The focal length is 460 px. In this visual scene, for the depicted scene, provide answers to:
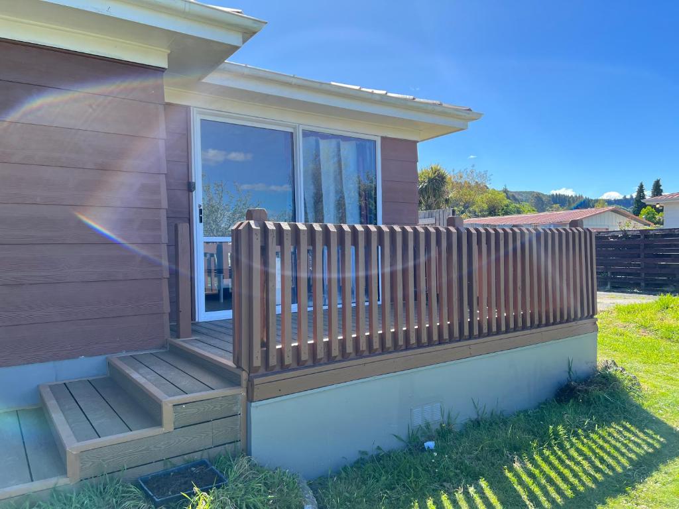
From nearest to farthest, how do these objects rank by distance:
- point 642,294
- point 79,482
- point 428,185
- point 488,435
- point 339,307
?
point 79,482
point 488,435
point 339,307
point 642,294
point 428,185

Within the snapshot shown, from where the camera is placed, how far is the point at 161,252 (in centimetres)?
325

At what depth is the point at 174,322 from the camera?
12.7 ft

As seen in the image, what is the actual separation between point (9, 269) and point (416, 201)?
409cm

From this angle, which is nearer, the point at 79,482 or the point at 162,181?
the point at 79,482

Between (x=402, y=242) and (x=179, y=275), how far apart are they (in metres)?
1.59

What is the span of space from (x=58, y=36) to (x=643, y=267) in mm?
11566

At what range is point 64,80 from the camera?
114 inches

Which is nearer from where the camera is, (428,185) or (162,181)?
(162,181)

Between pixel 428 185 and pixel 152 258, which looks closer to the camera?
pixel 152 258

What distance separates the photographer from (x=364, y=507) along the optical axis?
2.26m

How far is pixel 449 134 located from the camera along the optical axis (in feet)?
18.0

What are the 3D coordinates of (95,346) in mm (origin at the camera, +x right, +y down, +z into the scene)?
(-1604, 604, 2998)

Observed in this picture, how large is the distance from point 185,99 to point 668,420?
4727mm

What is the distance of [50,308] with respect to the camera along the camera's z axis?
9.29ft

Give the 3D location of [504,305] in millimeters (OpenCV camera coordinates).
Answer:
(1321, 412, 3652)

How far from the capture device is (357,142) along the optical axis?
16.5 ft

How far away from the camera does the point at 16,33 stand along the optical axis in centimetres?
270

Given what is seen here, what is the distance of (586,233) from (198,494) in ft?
13.1

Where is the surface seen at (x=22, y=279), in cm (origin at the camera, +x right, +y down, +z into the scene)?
(-191, 15, 274)

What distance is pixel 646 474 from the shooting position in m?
2.78

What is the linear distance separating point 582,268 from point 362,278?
2.62 m

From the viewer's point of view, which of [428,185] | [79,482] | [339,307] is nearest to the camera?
[79,482]
